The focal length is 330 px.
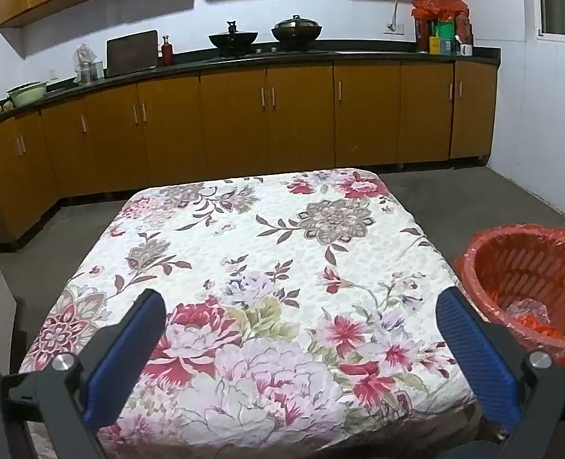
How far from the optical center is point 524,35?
1.315m

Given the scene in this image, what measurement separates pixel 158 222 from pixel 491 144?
225.7 cm

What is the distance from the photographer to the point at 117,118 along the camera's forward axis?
170.7 centimetres

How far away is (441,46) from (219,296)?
2300mm

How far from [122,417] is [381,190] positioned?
57.6 cm

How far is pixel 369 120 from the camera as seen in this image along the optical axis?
182.7cm

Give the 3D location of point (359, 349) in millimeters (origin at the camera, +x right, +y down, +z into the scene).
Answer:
(74, 121, 307)

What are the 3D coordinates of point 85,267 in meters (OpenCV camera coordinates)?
(-0.315, 0.067, 0.458)

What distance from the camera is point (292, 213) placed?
1.889 feet

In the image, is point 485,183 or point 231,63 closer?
point 231,63

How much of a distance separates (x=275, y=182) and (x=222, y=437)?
540mm

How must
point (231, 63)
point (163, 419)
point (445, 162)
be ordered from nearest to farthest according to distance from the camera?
point (163, 419)
point (231, 63)
point (445, 162)

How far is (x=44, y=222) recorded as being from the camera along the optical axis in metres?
1.771

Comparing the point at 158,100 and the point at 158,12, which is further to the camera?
the point at 158,12

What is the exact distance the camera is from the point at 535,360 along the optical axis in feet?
0.207

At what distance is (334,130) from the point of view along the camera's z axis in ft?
6.066

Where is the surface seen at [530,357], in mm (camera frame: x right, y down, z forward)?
(65, 36, 65)

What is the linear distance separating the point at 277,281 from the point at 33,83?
2590mm

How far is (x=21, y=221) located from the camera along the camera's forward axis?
1.484 metres

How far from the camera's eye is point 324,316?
35.2 centimetres

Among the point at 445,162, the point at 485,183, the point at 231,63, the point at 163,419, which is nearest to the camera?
the point at 163,419

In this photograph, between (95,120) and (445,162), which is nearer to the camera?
(95,120)

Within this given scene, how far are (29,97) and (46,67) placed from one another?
1.388 feet
